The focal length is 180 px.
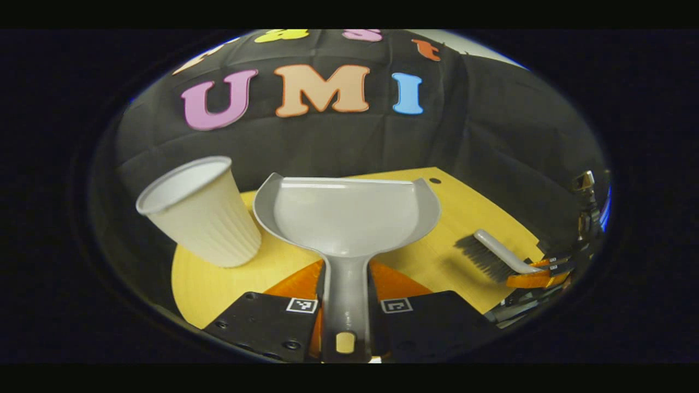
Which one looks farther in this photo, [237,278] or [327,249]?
[237,278]

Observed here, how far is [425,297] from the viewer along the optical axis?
7.0 centimetres

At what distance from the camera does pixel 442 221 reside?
41.7 centimetres

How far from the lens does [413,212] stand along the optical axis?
180 mm

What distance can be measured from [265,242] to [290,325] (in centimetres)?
31.7

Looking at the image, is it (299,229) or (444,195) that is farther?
(444,195)

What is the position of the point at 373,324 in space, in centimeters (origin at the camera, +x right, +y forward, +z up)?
(1.2, 6.1, -6.6)

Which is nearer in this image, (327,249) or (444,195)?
(327,249)

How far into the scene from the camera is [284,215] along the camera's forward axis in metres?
0.176

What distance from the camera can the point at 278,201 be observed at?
0.610 feet

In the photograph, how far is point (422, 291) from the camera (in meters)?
0.083

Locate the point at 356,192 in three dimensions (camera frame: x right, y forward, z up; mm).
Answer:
(9, 195, 9)

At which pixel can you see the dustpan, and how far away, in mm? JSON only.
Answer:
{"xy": [350, 215], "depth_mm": 180}

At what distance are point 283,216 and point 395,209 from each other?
0.391 ft

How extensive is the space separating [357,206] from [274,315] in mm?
145

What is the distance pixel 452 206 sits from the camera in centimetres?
47.9

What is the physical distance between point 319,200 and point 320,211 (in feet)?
0.052

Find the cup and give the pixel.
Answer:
(200,212)

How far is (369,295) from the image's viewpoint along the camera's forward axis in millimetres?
88
